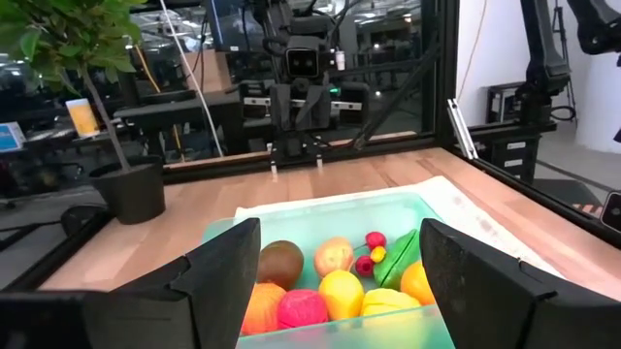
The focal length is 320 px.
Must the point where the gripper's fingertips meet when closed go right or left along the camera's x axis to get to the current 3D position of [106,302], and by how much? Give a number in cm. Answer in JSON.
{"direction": "left", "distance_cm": 3.6}

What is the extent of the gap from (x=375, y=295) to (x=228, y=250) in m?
0.22

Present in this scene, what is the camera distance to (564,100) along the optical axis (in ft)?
10.82

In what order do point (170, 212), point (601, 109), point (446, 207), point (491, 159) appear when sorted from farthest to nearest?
point (601, 109)
point (491, 159)
point (170, 212)
point (446, 207)

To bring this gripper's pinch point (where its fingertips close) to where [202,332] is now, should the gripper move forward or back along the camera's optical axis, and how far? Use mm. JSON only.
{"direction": "back", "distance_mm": 46}

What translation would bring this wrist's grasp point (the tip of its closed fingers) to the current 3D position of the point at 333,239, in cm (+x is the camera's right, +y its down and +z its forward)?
(1.3, 5.3, 25.6)

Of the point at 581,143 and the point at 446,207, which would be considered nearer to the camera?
the point at 446,207

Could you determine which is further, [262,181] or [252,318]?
[262,181]

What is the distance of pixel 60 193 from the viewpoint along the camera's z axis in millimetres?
3433

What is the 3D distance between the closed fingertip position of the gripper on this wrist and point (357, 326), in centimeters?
14.1

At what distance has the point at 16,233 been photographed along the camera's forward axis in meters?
2.59

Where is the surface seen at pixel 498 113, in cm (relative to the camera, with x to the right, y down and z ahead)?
(200.6, -69.5, 338.2)

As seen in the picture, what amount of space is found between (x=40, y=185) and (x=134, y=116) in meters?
3.48

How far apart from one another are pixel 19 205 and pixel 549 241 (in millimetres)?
4360

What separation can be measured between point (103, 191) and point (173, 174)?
0.720 feet

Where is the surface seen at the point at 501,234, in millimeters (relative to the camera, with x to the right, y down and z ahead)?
(232, 69, 384)

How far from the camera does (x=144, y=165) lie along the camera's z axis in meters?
0.56

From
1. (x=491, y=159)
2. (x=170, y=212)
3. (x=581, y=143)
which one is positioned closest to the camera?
(x=170, y=212)

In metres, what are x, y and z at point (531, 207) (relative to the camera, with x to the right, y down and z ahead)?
(0.320, 0.044, 0.457)

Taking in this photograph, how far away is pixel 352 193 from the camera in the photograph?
0.57 metres

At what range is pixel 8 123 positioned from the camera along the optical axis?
1805 millimetres

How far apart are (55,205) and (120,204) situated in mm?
3438

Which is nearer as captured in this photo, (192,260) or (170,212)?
(192,260)

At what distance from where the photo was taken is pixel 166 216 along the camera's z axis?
1.855 ft

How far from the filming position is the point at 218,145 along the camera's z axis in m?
1.04

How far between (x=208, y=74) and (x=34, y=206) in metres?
3.15

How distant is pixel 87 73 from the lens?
487 millimetres
